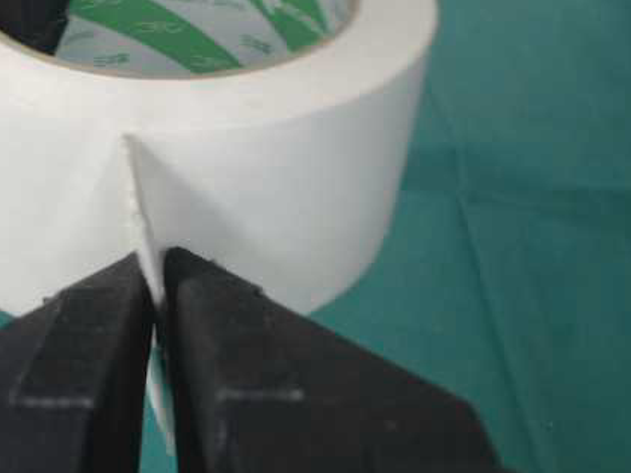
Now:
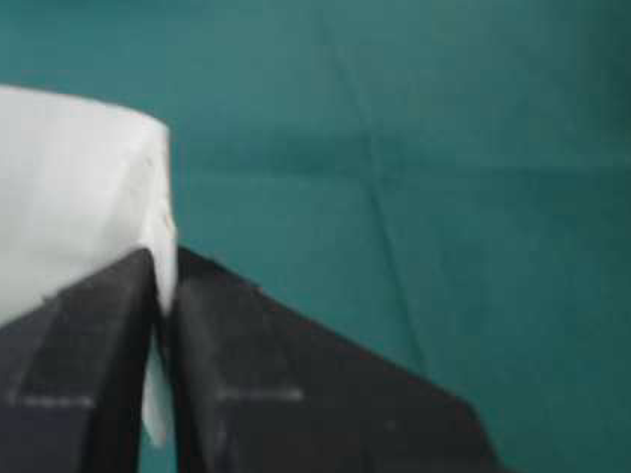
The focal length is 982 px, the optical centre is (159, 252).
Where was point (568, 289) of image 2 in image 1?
out of view
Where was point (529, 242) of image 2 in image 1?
[616, 262]
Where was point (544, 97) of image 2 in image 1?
out of view
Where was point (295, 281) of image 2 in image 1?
[383, 292]
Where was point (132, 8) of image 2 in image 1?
hidden
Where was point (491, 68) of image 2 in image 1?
[578, 86]
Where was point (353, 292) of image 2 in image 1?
[441, 305]
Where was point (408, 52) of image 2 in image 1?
[494, 67]
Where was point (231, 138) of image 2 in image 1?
hidden
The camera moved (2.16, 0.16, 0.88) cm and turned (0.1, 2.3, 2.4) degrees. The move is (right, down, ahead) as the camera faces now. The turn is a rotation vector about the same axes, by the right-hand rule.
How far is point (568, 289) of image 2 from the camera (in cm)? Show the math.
Same point in image 1: out of view, so can't triangulate
Depth ≈ 40.5 cm
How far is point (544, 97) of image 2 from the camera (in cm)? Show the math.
Same point in image 1: out of view, so can't triangulate
Depth ≈ 49.9 cm
